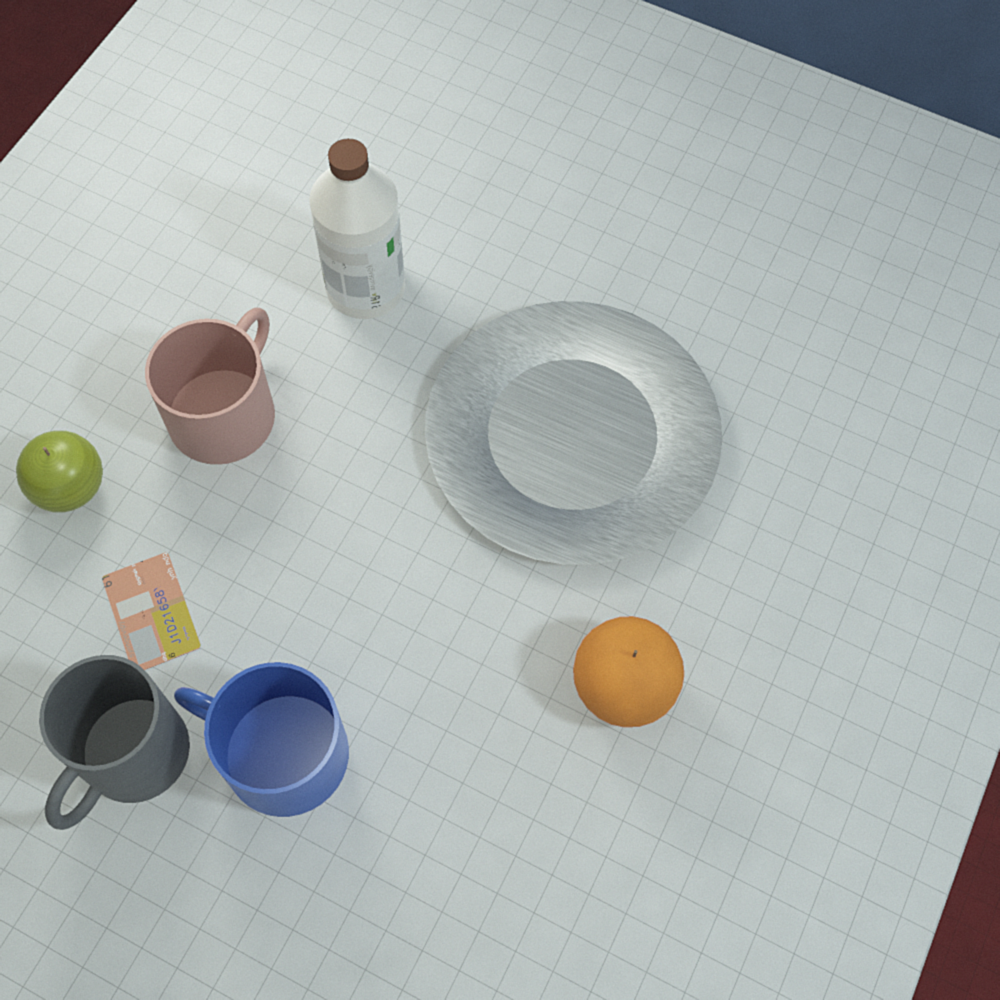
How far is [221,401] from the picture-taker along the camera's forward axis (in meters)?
1.082

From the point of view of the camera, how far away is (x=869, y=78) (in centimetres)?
122.9

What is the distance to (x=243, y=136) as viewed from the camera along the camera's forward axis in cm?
120.2

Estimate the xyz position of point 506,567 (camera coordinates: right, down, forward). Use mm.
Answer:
(5, 53, 1029)

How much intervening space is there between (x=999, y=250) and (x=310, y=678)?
71.9 centimetres

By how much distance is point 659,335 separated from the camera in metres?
1.105

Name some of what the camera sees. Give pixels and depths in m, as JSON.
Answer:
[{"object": "plate", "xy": [573, 432], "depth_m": 1.076}, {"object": "card", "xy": [151, 611], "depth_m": 1.008}]

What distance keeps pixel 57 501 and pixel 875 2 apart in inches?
32.20

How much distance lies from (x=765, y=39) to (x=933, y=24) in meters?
0.164

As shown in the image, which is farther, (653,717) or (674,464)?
(674,464)

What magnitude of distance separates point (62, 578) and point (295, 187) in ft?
1.345

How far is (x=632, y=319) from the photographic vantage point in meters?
1.111

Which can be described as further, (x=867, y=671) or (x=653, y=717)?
(x=867, y=671)

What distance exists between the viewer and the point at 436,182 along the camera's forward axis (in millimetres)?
1184

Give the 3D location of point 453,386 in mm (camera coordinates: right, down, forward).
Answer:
(-39, -94, 1082)

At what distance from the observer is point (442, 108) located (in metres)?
1.220

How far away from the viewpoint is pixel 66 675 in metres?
0.882
